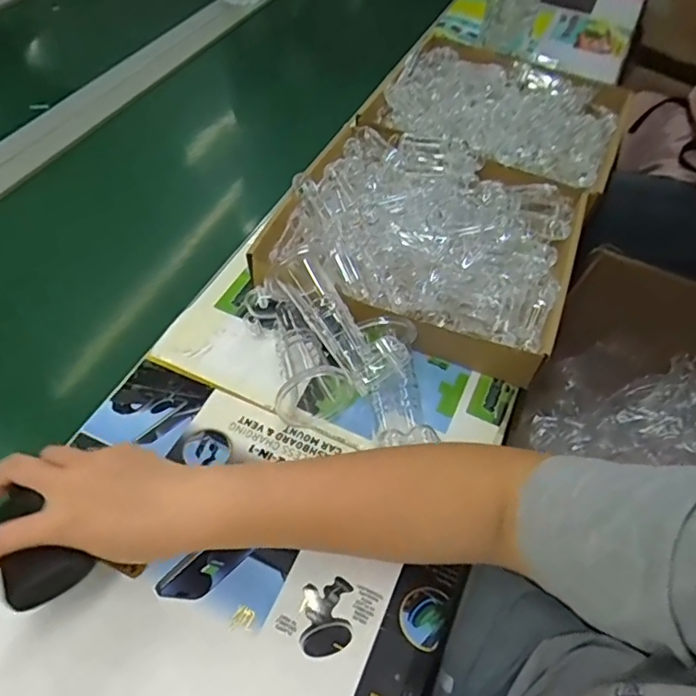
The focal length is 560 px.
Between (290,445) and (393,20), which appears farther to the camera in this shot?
(393,20)

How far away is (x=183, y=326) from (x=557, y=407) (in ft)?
1.99

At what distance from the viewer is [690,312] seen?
0.78 m

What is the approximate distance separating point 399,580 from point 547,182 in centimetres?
49.4

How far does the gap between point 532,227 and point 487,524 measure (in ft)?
1.23

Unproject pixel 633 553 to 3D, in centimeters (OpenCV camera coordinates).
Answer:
(14.3, 10.3, 28.1)

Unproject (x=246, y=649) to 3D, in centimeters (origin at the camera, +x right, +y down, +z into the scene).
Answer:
(-7.2, 21.3, 39.6)

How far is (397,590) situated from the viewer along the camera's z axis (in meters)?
0.43

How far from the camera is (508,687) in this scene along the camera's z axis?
517 millimetres

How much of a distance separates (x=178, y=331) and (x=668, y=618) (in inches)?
18.22

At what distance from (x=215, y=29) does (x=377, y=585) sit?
100.0 cm

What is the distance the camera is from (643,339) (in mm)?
884

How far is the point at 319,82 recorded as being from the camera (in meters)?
1.29

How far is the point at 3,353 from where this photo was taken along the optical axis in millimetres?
935

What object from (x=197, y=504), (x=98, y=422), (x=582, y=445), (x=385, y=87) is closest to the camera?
(x=197, y=504)

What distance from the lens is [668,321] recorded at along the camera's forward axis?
82.4 centimetres

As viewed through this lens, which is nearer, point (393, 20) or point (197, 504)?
point (197, 504)

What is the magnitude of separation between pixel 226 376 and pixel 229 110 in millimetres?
823

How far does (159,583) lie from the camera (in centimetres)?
41.8

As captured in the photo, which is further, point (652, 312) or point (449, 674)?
point (652, 312)

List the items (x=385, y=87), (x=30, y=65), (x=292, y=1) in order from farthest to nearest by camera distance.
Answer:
(x=30, y=65), (x=292, y=1), (x=385, y=87)

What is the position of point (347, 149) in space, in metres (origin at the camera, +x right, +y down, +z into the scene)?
(-0.001, -0.243, 0.689)

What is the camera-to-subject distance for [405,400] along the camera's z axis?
1.624ft
